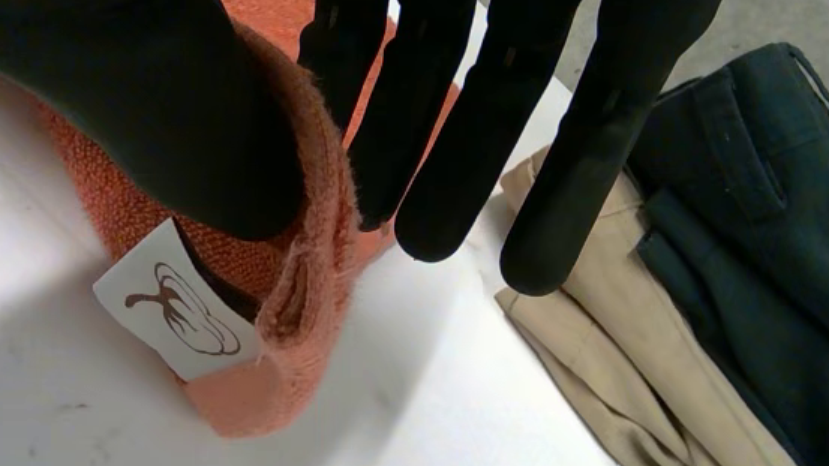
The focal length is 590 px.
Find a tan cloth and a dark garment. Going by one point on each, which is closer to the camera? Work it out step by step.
Tan cloth: pixel (610, 337), depth ≈ 24.9 cm
Dark garment: pixel (777, 357), depth ≈ 22.1 cm
Comparison: 22.1 < 24.9
Answer: dark garment
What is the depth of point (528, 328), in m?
0.26
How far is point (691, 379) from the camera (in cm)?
23.3
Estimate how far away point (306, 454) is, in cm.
16.8
